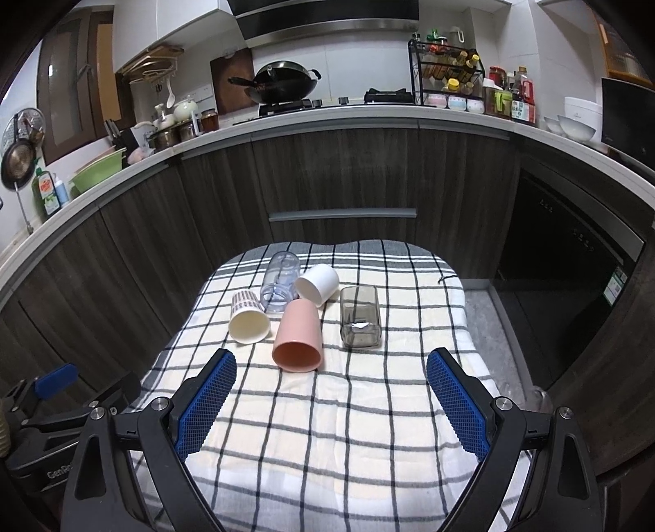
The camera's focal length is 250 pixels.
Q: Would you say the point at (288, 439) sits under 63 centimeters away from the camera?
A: yes
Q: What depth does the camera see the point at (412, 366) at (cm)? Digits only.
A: 36.3
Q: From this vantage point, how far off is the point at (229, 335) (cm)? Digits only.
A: 44.7
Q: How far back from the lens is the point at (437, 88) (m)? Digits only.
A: 0.941
